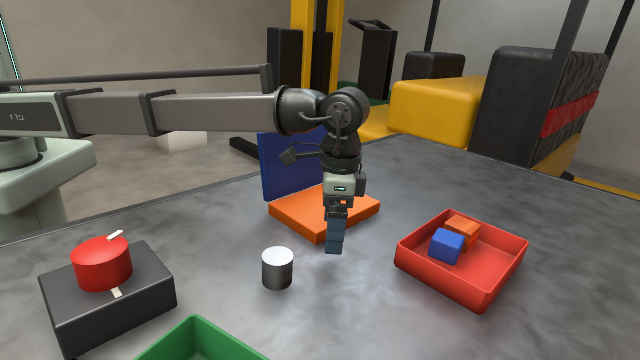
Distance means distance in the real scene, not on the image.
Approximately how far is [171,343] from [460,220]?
1.878 feet

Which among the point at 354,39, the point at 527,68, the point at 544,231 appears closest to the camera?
the point at 544,231

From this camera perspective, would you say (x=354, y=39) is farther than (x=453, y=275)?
Yes

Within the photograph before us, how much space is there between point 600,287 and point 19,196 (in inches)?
50.80

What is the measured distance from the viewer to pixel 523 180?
1.074 meters

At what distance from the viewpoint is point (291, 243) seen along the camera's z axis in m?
0.665

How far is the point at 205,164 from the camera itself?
124.48 inches

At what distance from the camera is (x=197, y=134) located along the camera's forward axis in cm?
348.9

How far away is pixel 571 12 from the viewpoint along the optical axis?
1.541m

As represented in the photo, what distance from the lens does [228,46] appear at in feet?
16.884

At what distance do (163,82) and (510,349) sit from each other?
513.2cm

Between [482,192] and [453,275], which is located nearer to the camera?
[453,275]

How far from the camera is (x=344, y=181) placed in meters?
0.506

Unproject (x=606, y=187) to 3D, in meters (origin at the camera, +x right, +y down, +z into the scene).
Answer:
(2.932, 0.077, 3.354)

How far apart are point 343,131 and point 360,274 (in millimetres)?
269

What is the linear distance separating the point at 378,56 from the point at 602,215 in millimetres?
2300

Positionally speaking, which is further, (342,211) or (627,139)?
(627,139)

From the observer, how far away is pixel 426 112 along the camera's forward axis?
234.3 cm

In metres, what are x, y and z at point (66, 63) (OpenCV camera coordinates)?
(-2.961, -1.361, 3.828)

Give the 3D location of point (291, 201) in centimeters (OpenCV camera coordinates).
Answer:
(-6.6, 5.0, 76.4)

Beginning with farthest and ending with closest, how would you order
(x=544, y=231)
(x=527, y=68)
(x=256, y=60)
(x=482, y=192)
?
(x=256, y=60) > (x=527, y=68) > (x=482, y=192) > (x=544, y=231)

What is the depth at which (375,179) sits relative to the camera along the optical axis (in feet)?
3.257

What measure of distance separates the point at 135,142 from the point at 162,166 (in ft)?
2.670
